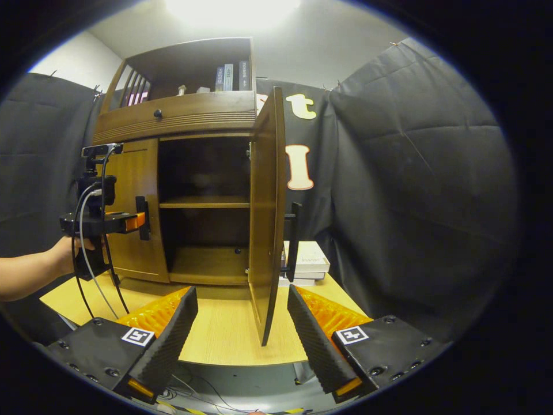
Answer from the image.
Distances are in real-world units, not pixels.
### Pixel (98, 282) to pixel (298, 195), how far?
~119.8 centimeters

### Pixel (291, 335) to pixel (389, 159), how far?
~86.4 centimeters

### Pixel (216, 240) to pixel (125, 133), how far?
~67.4 centimeters

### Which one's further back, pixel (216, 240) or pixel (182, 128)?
Pixel (216, 240) is farther.

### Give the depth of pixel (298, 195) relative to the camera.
It's roughly 114.3 centimeters from the lens.

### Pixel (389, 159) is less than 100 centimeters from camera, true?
yep

